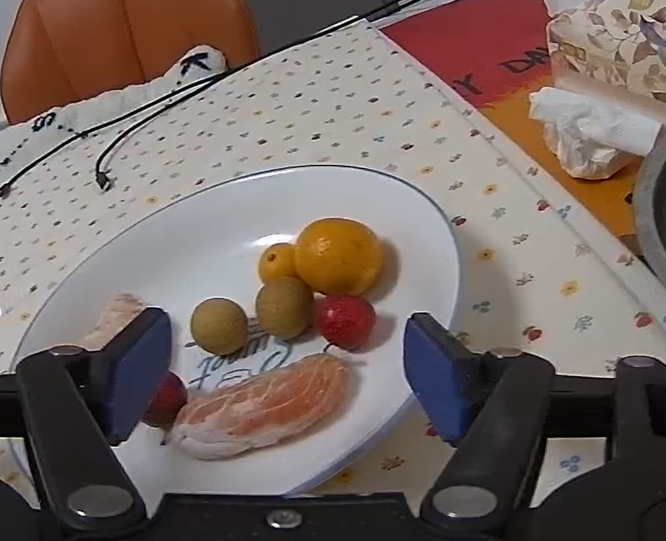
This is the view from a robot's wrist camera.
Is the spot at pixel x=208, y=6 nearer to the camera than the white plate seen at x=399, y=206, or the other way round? The white plate seen at x=399, y=206 is nearer.
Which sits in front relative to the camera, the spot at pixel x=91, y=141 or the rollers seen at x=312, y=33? I can't tell, because I don't see any rollers.
